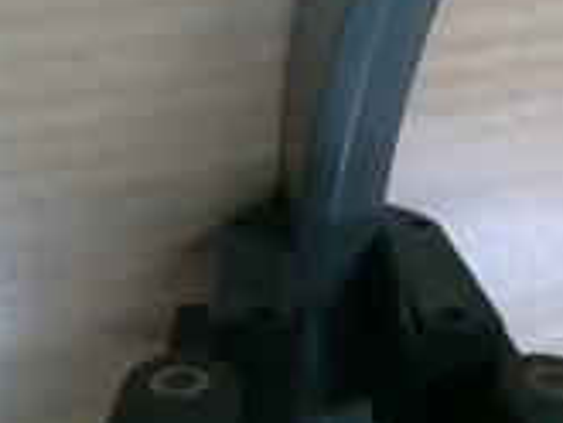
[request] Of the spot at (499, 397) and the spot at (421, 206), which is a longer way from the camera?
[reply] spot at (421, 206)
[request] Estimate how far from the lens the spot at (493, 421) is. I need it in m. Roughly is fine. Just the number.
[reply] 0.07
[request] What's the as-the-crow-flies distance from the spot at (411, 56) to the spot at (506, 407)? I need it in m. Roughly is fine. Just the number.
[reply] 0.04
